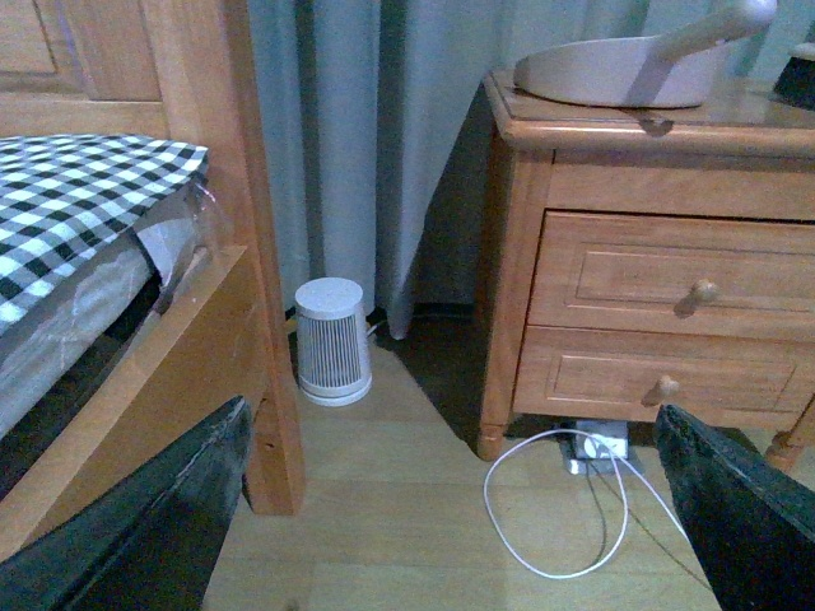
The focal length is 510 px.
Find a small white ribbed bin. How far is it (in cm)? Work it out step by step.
Position in the image: (331, 341)
Edges: (329, 277), (336, 407)
Size in pixels = √((336 − 329)² + (407 − 277)²) = 130 px
Real size ≈ 23.6 cm
Depth = focal length × real size ÷ size in pixels = 510 × 23.6 ÷ 130 = 92.6 cm
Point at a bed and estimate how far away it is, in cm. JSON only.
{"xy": [89, 256], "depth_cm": 28.7}
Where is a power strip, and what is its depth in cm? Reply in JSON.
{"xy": [600, 448], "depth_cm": 79.3}
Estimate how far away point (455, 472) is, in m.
0.792
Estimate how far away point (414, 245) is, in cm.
95.0
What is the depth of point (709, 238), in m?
0.553
